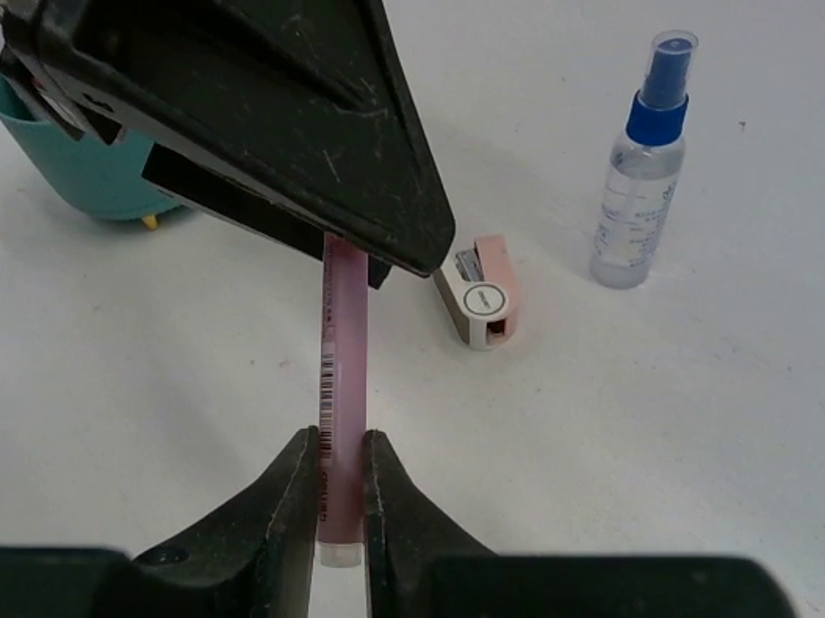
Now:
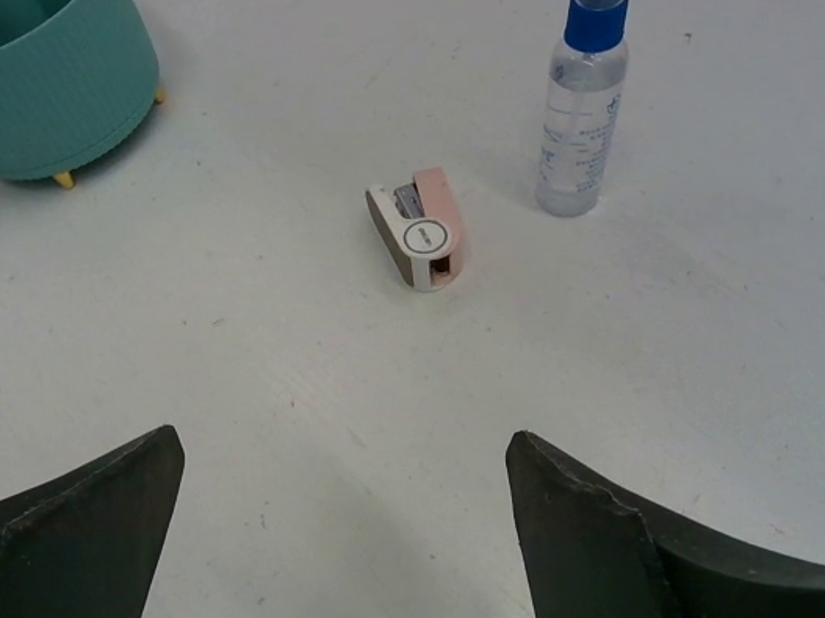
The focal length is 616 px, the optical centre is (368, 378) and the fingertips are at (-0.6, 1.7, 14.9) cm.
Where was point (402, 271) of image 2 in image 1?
[459, 330]
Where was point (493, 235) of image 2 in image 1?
[547, 301]
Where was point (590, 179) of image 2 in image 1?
[643, 256]
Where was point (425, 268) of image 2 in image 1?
[481, 329]
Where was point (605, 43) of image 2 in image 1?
[663, 138]
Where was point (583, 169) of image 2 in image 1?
[636, 247]
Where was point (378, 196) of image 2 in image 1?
[440, 258]
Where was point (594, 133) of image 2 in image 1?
[649, 216]
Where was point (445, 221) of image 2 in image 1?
[503, 286]
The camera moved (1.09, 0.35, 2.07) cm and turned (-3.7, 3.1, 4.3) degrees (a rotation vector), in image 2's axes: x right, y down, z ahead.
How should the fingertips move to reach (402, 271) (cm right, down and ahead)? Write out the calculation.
Match in image 1: (459, 330)
Lens distortion: small
With the camera's turn undone = (459, 330) rotated by (3.7, -3.1, -4.3) degrees = (420, 285)
Disparity in x = 420 - 402 = 18 px
Pixels from centre = 420 - 368 = 52 px
Depth = (focal length · move right - pixels from centre · move ahead) / disparity = (616 · 1.09 - 52 · 2.07) / 18 = (671.44 - 107.64) / 18 = 563.8 / 18 = 31.3 cm
Right of the camera = (x - centre x) · depth / focal length = (402 - 368) · 31.3 / 616 = 1.7 cm
Down from the camera = (y - centre y) · depth / focal length = (271 - 378) · 31.3 / 616 = -5.4 cm
Offset = (right, down, depth) - fingertips = (1.7, -5.4, 31.3) - (-0.6, 1.7, 14.9) = (2.3, -7.1, 16.4) cm
Is that point where the fingertips would close? no
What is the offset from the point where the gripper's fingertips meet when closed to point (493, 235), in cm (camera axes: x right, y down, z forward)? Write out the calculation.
Match in image 1: (547, 301)
Lens distortion: small
With the camera's turn undone = (547, 301) rotated by (3.7, -3.1, -4.3) degrees = (505, 250)
Disparity in y = 250 - 235 = 15 px
Pixels from centre = 250 - 378 = -128 px
Depth = (focal length · move down - pixels from centre · move ahead) / disparity = (616 · 0.35 - (-128) · 2.07) / 15 = (215.6 - (-264.96)) / 15 = 480.56 / 15 = 32.0 cm
Right of the camera = (x - centre x) · depth / focal length = (493 - 368) · 32.0 / 616 = 6.5 cm
Down from the camera = (y - centre y) · depth / focal length = (235 - 378) · 32.0 / 616 = -7.4 cm
Offset = (right, down, depth) - fingertips = (6.5, -7.4, 32.0) - (-0.6, 1.7, 14.9) = (7.1, -9.1, 17.1) cm
Is that point where the fingertips would close? no
